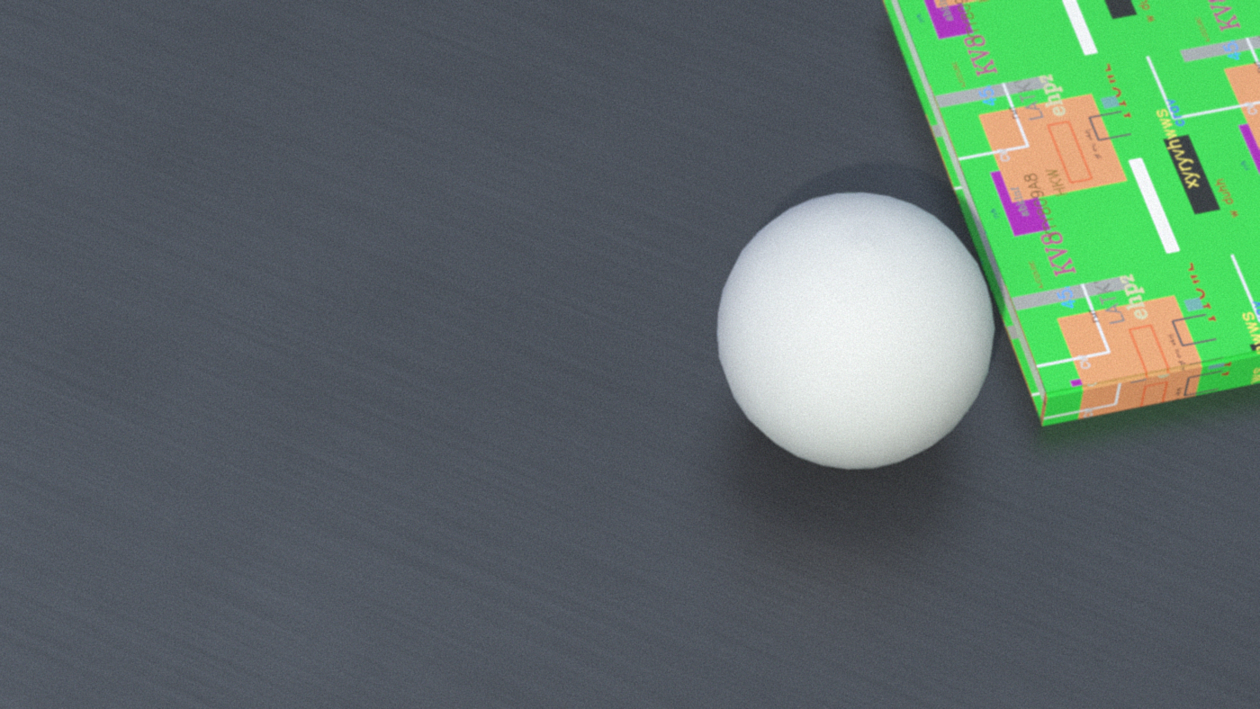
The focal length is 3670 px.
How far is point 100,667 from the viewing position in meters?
0.87

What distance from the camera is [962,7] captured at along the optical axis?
974mm

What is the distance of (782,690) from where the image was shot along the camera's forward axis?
0.87 meters

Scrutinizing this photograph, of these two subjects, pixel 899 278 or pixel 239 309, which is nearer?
pixel 899 278

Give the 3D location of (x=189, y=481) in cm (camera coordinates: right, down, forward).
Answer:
(-10.8, 3.1, 90.0)

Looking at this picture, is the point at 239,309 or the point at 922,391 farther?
the point at 239,309

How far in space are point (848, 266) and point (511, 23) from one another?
16.8 cm

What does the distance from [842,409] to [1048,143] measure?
0.12 m

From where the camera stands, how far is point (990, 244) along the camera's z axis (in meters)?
0.93

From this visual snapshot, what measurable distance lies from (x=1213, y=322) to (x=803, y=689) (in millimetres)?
144

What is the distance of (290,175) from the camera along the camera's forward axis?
37.64 inches

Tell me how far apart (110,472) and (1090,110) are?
26.9 cm

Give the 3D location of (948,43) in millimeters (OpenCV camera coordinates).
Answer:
(84, -82, 967)

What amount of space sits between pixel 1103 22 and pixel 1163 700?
19.9cm

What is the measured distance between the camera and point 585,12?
990 mm

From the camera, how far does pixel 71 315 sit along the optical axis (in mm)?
929

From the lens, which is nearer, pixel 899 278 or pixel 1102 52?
pixel 899 278

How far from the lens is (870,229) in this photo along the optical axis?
86.4 cm

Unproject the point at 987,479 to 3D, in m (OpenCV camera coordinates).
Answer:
(0.088, 0.031, 0.903)

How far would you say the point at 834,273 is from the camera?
85.7cm

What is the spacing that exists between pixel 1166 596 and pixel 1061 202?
0.11 meters
